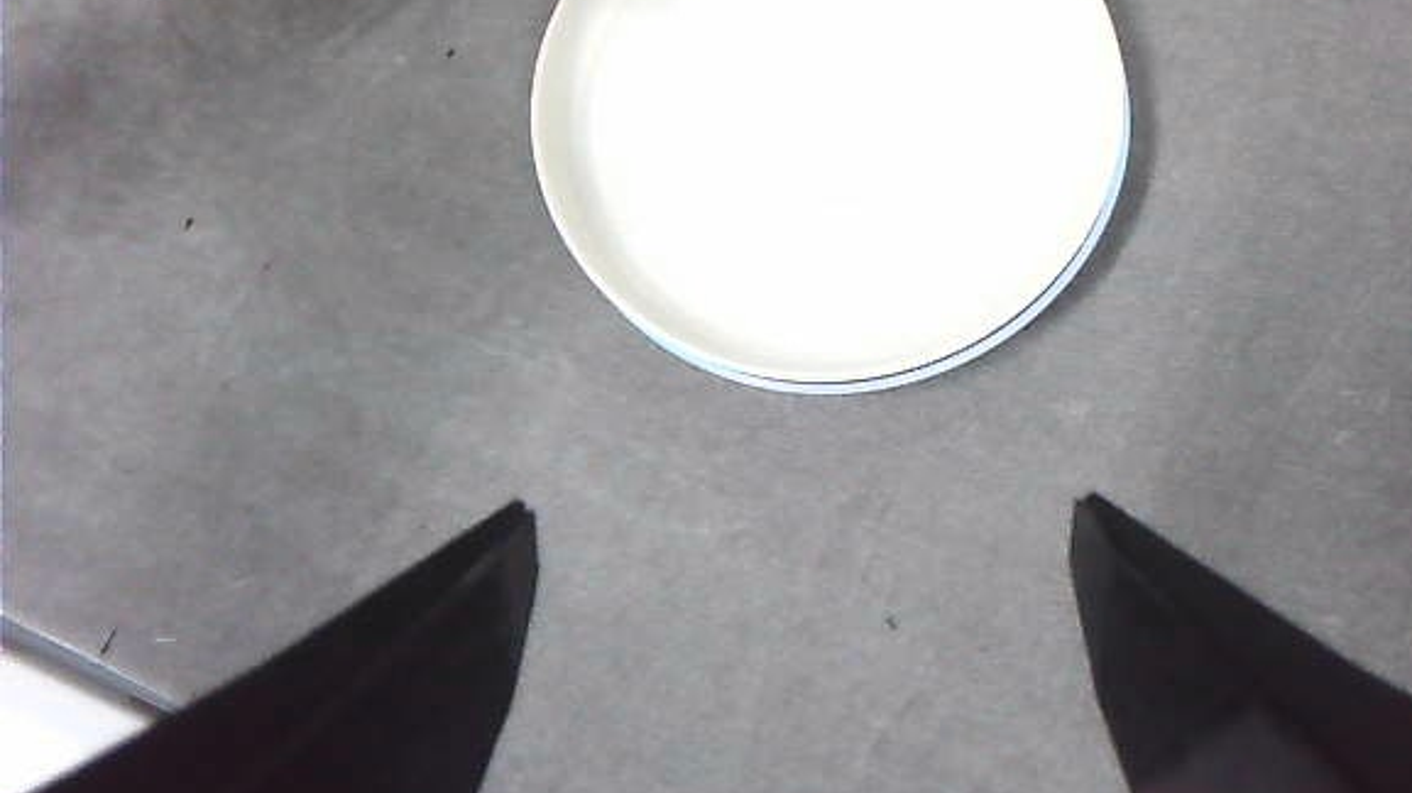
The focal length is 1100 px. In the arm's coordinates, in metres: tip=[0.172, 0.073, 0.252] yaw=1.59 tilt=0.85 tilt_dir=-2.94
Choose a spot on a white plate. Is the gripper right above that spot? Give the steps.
White plate: pixel (833, 104)
Where the gripper would land: (960, 712)
Error right in the image ≈ -0.034 m
Error up in the image ≈ 0.212 m
Image right, in the arm's axes = (cos(yaw), sin(yaw)) = (cos(1.59), sin(1.59)) = (-0.019, 1.000)
Image up, in the arm's axes = (-sin(yaw), cos(yaw)) = (-1.000, -0.019)
Move = error right · image right + error up · image up = -0.034 · (-0.019, 1.000) + 0.212 · (-1.000, -0.019) = (-0.211, -0.038) m
New position = tip + move = (0.172, 0.073) + (-0.211, -0.038) = (-0.039, 0.035) m
Distance to move = √((-0.211)² + (-0.038)²) = 0.214 m
Lined up (within 0.02 m)? 0.214 ≥ 0.02, so no
